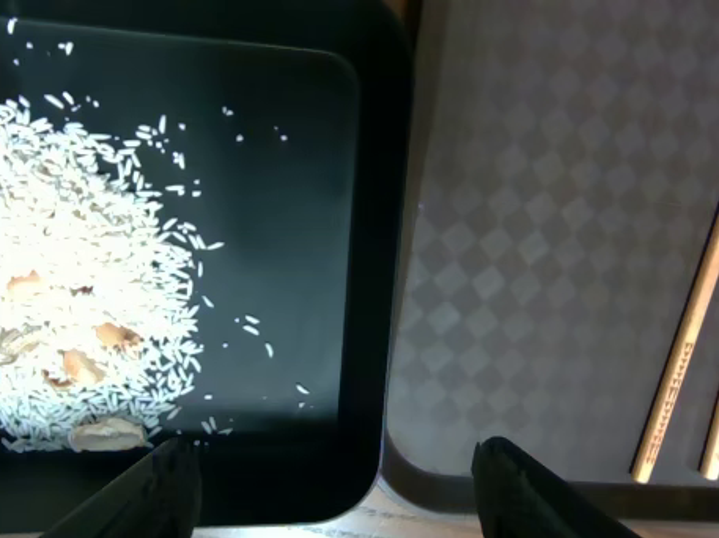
left or right from the fingertips to the black tray located at column 299, row 62:
left
approach-axis distance from the jaw tips to the black tray located at column 299, row 62 (cm):
14.2
